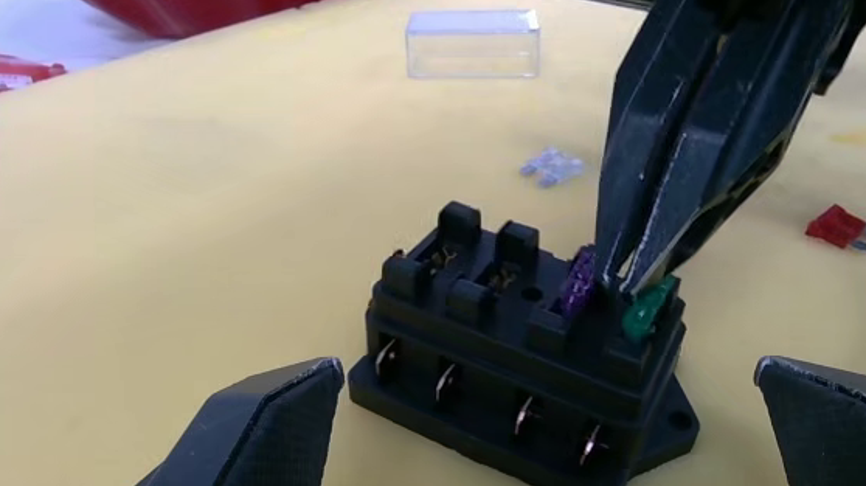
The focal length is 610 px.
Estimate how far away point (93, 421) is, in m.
0.14
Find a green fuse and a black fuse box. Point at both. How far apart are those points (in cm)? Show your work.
Green fuse: at (647, 312), depth ≈ 11.6 cm
Black fuse box: at (522, 401), depth ≈ 12.8 cm
Offset in the image plane ≈ 2.9 cm
Depth offset = 12.8 − 11.6 = 1.2 cm
Straight-line distance = √(offset in the image plane² + depth offset²) = √(2.9² + 1.2²) = 3.1 cm
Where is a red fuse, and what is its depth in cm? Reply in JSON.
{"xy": [841, 227], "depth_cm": 19.7}
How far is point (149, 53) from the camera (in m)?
0.35
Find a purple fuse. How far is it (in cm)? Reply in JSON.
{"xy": [581, 283], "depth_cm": 12.4}
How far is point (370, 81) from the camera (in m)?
0.31
